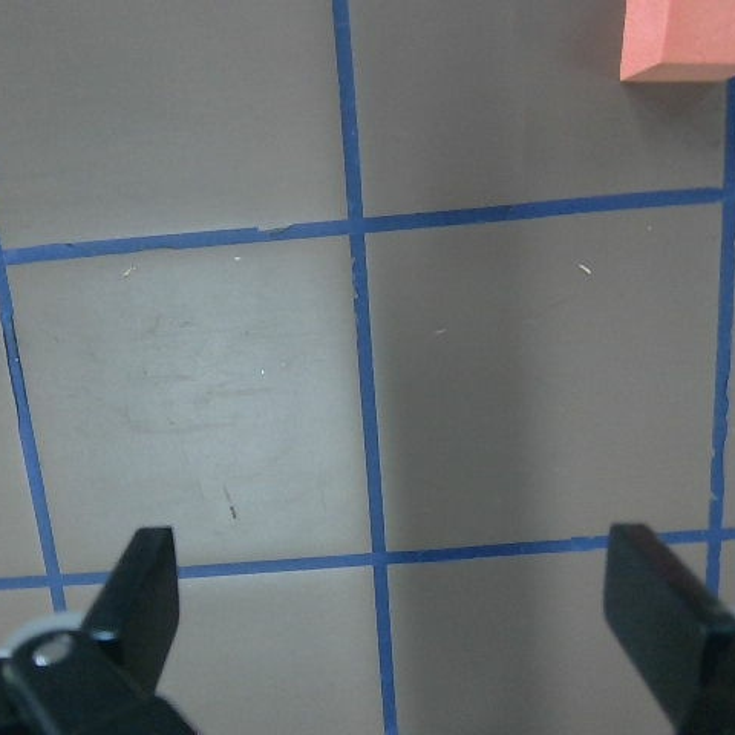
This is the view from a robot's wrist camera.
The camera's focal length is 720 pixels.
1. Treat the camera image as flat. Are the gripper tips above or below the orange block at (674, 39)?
below
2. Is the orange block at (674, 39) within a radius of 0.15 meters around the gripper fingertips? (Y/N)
N
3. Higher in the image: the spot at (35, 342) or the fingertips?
the spot at (35, 342)
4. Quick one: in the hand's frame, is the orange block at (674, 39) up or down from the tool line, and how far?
up by 0.164 meters
